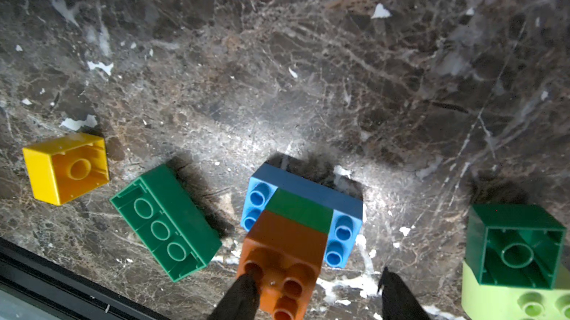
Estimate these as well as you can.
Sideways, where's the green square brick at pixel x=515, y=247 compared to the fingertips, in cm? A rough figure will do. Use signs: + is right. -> 10
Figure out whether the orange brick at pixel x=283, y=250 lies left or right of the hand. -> left
